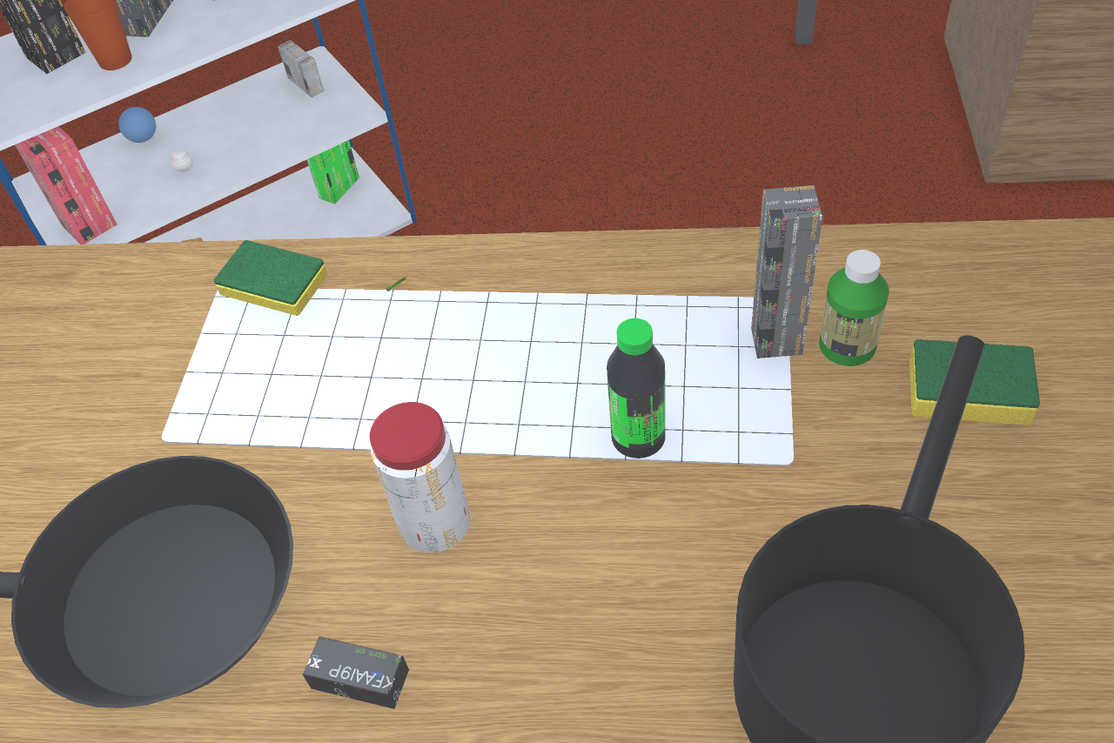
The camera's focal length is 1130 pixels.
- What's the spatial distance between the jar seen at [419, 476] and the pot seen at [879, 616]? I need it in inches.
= 15.5
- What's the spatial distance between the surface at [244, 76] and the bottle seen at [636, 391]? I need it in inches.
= 80.2
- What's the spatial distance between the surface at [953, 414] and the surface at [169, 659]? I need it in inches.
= 26.7
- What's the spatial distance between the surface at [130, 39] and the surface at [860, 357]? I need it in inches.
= 54.6
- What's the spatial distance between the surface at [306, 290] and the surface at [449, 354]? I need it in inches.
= 7.0
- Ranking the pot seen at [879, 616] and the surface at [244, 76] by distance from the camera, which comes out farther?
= surface at [244, 76]
